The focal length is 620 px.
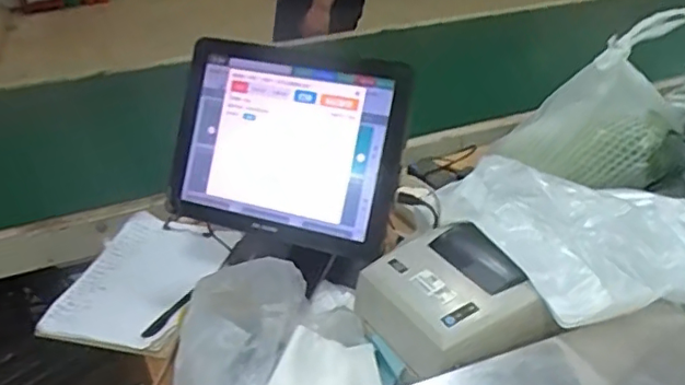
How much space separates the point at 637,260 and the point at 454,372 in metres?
0.322

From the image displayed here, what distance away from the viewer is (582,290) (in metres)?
0.773

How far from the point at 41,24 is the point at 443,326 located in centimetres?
210.0

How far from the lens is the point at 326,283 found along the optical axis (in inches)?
37.64

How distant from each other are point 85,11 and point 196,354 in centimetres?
189.7

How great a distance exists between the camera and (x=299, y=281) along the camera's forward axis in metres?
0.837

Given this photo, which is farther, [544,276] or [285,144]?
[285,144]

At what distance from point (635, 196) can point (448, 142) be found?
594 mm

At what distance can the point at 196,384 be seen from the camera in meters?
0.742

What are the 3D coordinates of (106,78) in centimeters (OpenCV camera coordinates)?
(-54.1, -26.2, 142.7)

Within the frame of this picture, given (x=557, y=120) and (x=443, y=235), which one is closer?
(x=443, y=235)

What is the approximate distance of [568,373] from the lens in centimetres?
68.4

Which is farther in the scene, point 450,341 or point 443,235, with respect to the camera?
point 443,235

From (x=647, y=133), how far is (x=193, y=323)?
822 millimetres

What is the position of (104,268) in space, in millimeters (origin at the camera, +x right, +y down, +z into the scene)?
(-379, 121, 990)

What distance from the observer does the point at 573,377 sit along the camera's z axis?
680 mm

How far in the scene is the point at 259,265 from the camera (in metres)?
0.811

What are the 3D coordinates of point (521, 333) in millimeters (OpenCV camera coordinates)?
(216, 170, 752)

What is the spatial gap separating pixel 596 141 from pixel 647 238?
0.938 feet

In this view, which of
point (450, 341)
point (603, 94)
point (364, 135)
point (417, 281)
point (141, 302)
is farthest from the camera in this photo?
point (603, 94)

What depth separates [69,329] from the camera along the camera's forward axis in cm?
88.9

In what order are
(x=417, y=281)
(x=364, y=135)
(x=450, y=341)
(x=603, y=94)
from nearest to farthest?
1. (x=450, y=341)
2. (x=417, y=281)
3. (x=364, y=135)
4. (x=603, y=94)

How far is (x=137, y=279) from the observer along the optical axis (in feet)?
3.225
